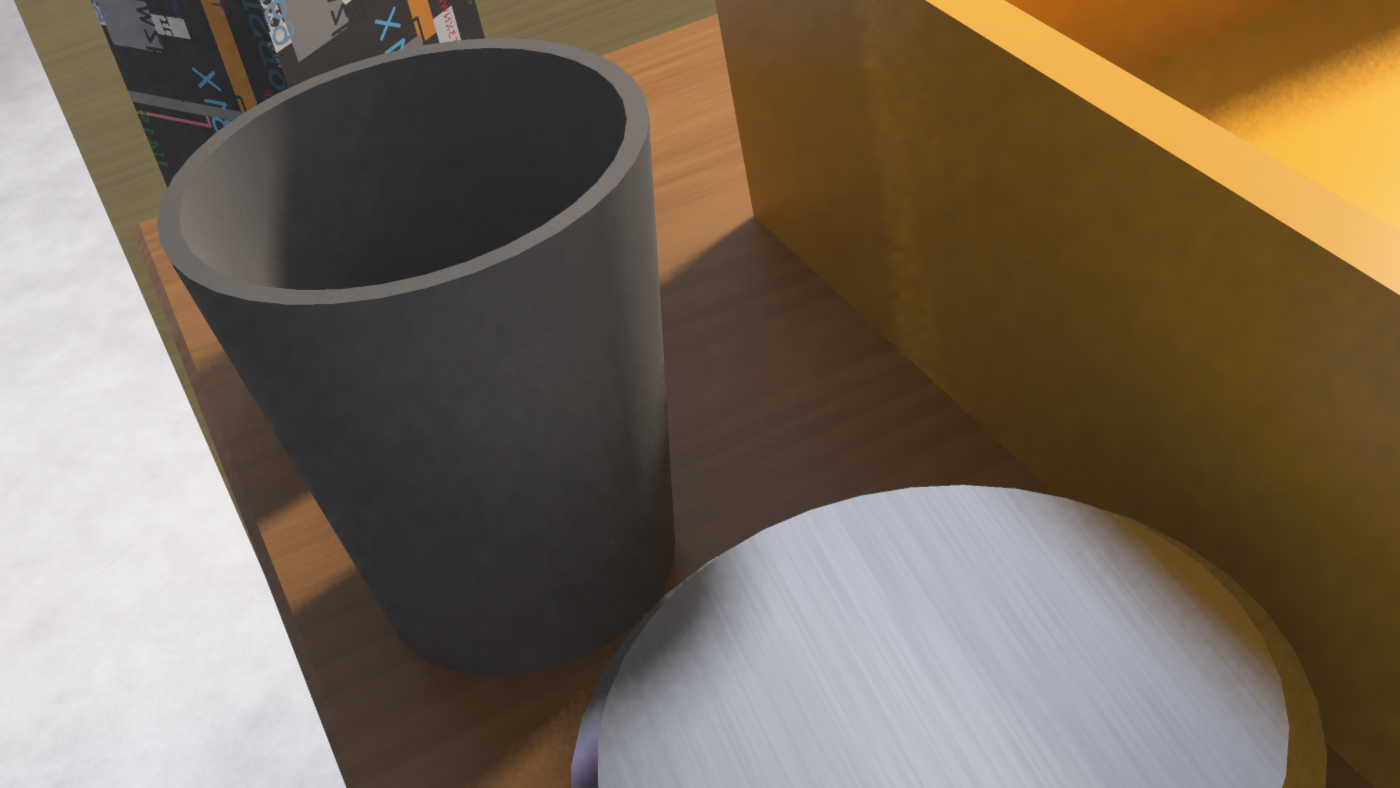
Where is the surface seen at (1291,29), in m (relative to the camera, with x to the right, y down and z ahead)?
(0.123, -0.076, 0.374)

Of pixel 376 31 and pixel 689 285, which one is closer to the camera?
pixel 376 31

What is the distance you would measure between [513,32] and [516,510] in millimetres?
471

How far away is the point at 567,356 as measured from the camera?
0.232 meters

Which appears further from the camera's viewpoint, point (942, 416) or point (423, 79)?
point (942, 416)

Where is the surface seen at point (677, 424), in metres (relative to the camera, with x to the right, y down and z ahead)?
(-0.004, 0.005, 0.310)

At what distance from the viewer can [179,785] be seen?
1165 mm

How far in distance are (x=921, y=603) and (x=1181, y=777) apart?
0.039 meters

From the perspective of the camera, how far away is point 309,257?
269 millimetres

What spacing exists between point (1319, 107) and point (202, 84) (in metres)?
0.209

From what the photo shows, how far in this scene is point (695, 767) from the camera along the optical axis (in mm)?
203

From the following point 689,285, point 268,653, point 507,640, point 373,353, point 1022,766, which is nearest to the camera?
point 1022,766

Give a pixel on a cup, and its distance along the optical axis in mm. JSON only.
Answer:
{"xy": [466, 372], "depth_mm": 225}

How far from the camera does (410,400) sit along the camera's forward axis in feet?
0.745

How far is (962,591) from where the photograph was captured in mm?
217

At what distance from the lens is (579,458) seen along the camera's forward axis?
244mm

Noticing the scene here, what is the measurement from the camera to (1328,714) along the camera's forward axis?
230 millimetres

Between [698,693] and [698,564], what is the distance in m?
0.070
